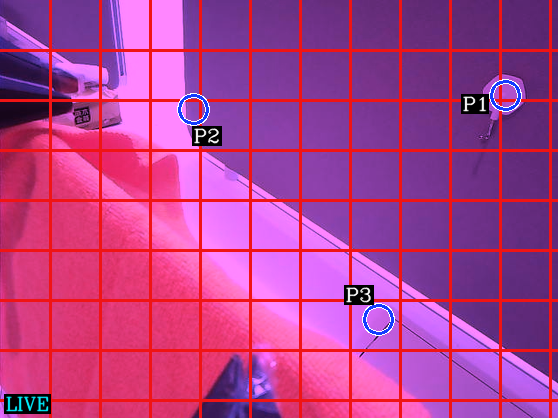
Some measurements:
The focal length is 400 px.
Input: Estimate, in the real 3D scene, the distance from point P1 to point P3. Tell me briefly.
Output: About 0.254 metres.
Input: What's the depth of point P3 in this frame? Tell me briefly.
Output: Around 0.435 metres.
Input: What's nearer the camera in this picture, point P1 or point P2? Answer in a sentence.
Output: Point P1 is nearer.
